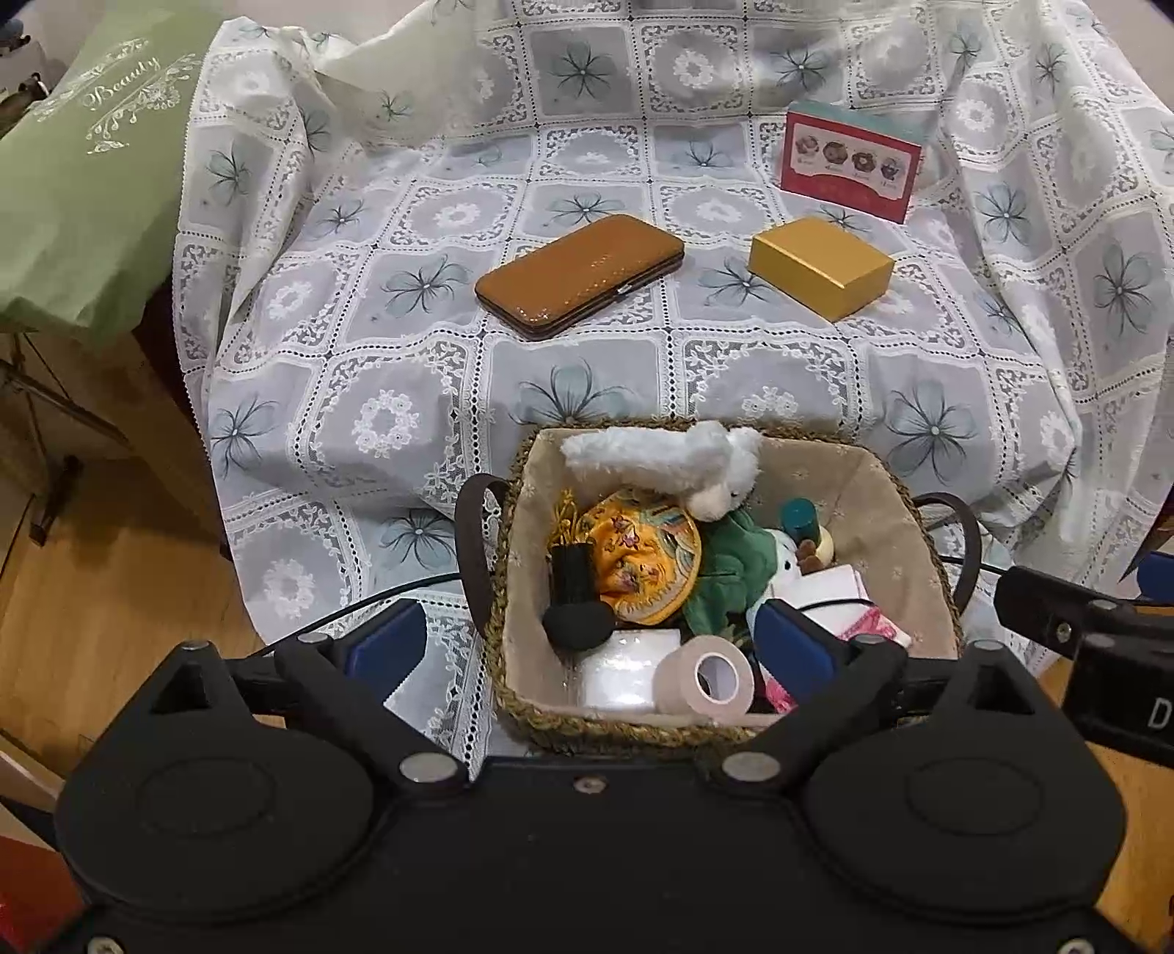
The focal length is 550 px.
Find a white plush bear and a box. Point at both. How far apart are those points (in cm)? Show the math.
White plush bear: at (706, 465), depth ≈ 27.3 cm
Box: at (845, 157), depth ≈ 42.6 cm
Gap in the image plane ≈ 36.4 cm
Depth gap = 42.6 - 27.3 = 15.3 cm
Distance = √(gap in the image plane² + depth gap²) = √(36.4² + 15.3²) = 39.5 cm
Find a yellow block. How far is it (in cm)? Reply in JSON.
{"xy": [829, 269], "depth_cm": 34.1}
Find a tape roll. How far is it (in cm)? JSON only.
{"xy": [706, 677], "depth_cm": 27.1}
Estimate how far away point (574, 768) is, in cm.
6.1
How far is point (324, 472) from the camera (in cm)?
32.5
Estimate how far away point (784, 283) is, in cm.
37.1
